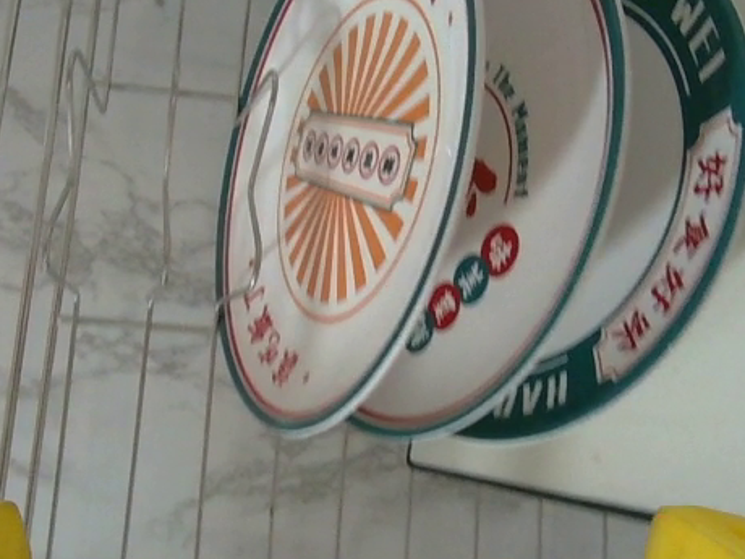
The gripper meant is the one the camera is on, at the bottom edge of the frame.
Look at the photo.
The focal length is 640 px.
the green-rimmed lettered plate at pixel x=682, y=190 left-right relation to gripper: Right
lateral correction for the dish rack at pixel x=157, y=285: Left by 0.09 m
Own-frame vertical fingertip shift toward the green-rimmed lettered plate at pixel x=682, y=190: Up
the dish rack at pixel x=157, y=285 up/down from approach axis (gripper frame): Down by 0.05 m
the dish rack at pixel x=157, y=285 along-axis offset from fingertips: 0.21 m
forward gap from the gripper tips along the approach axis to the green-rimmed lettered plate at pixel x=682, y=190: 0.10 m
